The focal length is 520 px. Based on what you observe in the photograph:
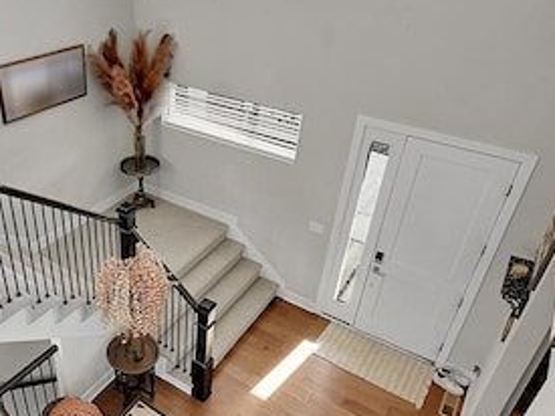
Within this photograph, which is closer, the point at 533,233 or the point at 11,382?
the point at 11,382

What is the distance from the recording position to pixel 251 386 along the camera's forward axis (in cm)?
482

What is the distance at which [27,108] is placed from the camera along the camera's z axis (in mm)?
4340

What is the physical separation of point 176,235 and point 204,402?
5.93 feet

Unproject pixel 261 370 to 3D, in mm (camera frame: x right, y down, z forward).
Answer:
(-201, 1560, 5011)

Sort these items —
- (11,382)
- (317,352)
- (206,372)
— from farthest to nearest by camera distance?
(317,352)
(206,372)
(11,382)

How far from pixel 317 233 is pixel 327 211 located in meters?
0.27

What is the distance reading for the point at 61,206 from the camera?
126 inches

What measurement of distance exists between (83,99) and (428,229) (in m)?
3.44

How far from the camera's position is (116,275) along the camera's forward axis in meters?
3.42

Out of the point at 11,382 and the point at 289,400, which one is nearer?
the point at 11,382

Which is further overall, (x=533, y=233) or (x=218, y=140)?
(x=218, y=140)

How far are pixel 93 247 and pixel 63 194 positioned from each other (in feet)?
2.13

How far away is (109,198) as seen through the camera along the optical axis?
5824 millimetres

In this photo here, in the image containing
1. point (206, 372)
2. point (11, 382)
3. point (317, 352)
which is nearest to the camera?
point (11, 382)

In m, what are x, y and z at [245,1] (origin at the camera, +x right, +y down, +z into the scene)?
(-0.34, -1.83, 4.73)

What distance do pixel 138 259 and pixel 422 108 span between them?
2556mm

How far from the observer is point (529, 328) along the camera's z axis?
12.7 feet

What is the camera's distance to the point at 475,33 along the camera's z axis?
13.5 ft

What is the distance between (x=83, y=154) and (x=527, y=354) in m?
4.21

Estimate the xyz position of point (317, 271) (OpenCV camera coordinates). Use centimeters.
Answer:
(35, 66, 556)

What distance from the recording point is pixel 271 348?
5.27m

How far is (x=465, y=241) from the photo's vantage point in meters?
4.79
